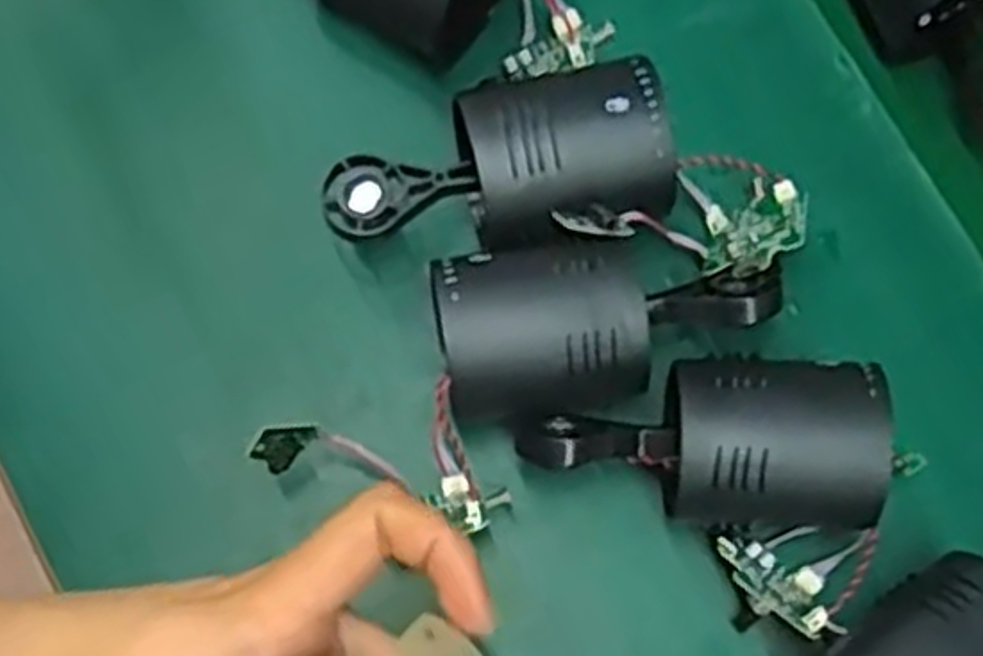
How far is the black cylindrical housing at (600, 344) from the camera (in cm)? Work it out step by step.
Edges: (438, 344), (782, 299)
True size ≈ 11.7 cm
Apparent size = √((782 − 438)² + (344 − 299)²) = 347 px
Focal length ≈ 1200 px
Distance from the camera = focal length × true size / apparent size = 1200 × 11.7 / 347 = 40.5 cm
